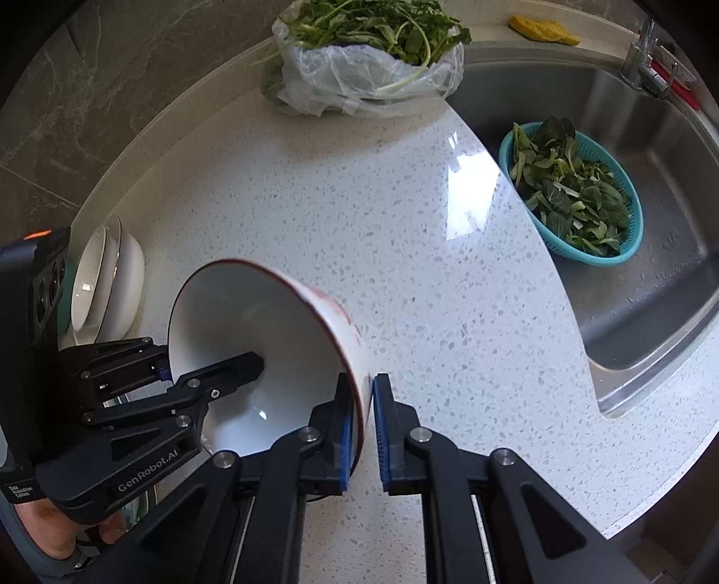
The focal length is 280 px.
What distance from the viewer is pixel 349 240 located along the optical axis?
0.179m

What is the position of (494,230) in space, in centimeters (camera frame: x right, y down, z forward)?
(8.5, -4.9, 15.5)

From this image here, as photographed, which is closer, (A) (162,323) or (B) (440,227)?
(B) (440,227)

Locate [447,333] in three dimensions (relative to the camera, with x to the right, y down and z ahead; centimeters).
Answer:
(5.0, 1.5, 15.2)

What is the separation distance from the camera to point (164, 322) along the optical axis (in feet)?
0.694

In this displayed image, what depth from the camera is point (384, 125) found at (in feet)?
0.635

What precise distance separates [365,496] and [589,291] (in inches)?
15.82

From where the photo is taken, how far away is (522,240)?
149mm

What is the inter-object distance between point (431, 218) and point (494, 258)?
0.048 m

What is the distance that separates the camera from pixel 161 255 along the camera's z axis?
0.235m

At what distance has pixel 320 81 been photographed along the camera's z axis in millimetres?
151

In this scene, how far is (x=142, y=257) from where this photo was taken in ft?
0.749

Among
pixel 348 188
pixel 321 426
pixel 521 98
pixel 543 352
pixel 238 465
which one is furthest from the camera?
pixel 521 98

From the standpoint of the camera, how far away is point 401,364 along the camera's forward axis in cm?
15.6

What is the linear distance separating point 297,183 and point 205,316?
0.128m

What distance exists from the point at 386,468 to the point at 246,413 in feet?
0.387

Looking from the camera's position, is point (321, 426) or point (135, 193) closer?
point (321, 426)

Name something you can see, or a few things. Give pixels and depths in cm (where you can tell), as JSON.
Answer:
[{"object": "steel sink", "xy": [664, 279]}, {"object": "counter", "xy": [382, 251], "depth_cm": 17.2}]
